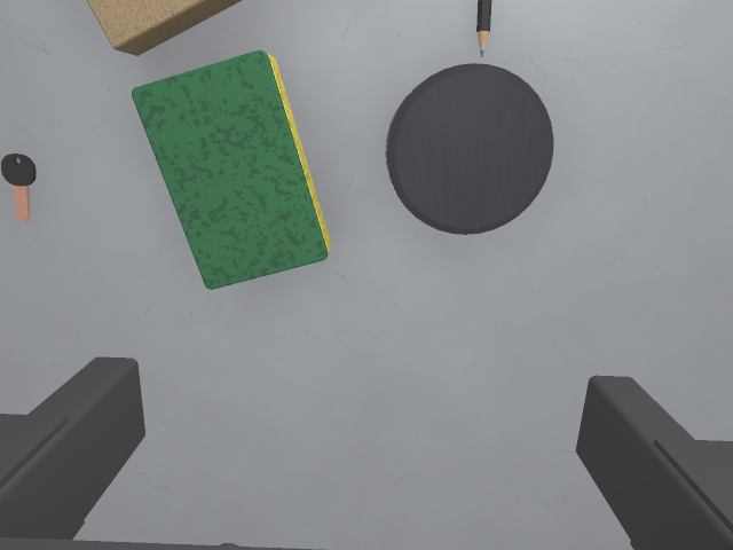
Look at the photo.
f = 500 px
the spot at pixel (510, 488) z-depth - 35.1 cm
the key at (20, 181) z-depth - 28.8 cm
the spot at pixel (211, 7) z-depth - 25.0 cm
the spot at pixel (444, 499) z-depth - 35.4 cm
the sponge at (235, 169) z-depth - 26.0 cm
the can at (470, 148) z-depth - 24.9 cm
